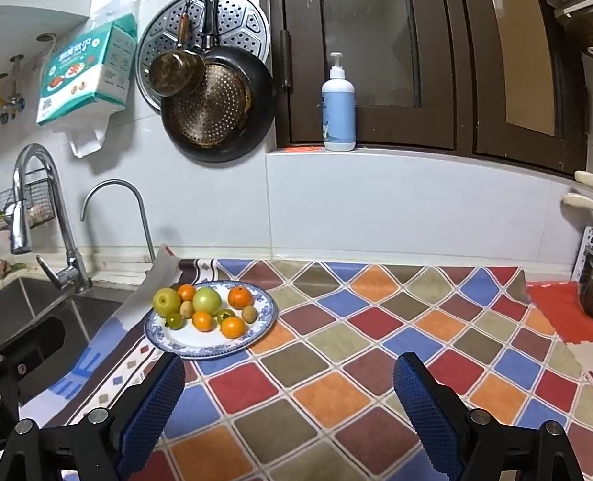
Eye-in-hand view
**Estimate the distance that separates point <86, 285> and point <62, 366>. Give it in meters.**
About 0.302 meters.

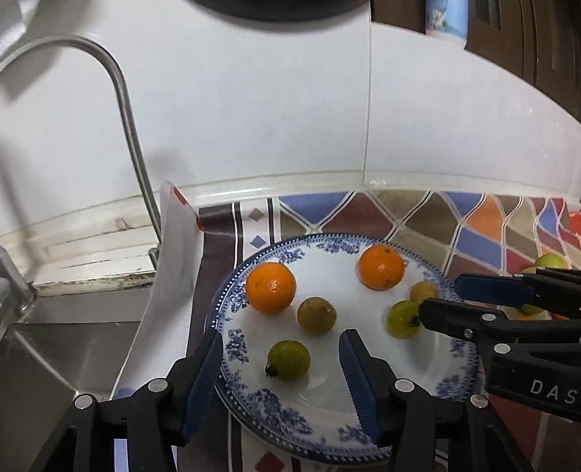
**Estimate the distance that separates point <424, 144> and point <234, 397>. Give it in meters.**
About 0.342 meters.

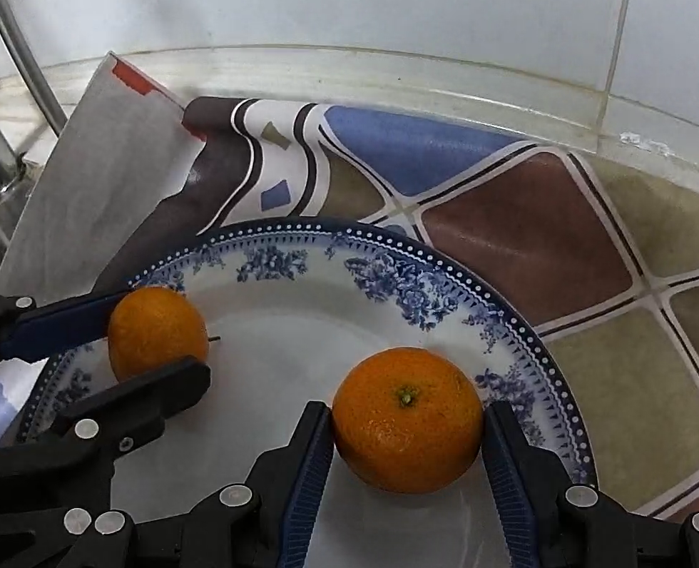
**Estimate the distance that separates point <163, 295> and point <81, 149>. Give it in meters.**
About 0.098 meters.

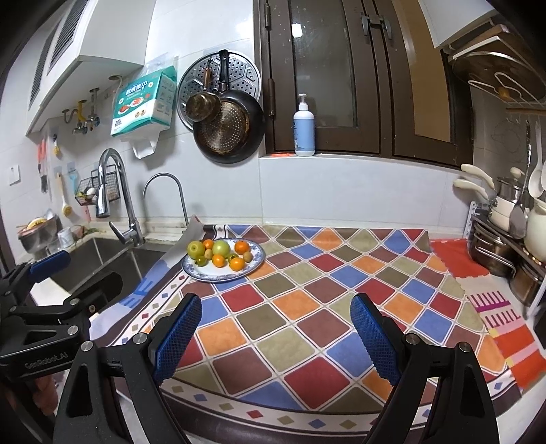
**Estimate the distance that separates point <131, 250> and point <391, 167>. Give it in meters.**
About 0.933 meters.

